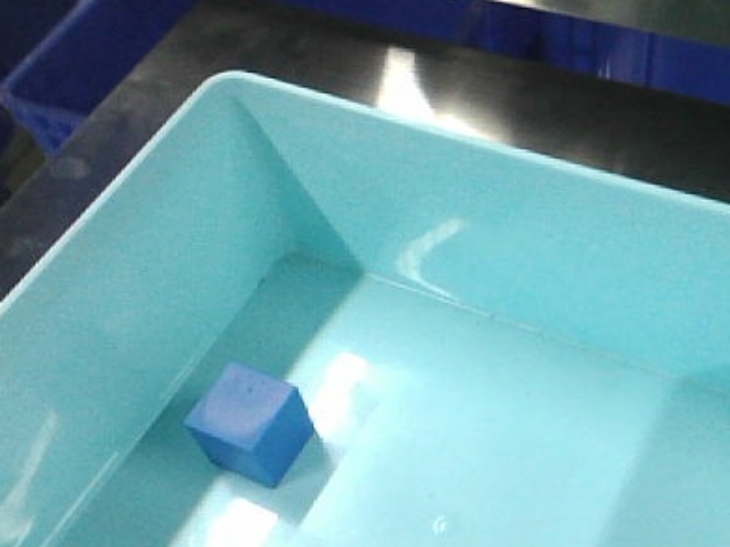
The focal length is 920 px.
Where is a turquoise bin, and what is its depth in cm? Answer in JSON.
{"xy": [594, 389], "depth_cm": 41.6}
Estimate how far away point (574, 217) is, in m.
0.368
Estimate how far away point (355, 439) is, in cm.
40.8
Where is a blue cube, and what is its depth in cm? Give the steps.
Location: (249, 422)
Edges: (207, 391), (295, 454)
Apparent size = √((295 − 207)² + (454 − 391)²) = 108 px
True size ≈ 4.5 cm
Depth = focal length × true size ÷ apparent size = 920 × 4.5 ÷ 108 = 38.3 cm
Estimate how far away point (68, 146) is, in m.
0.541
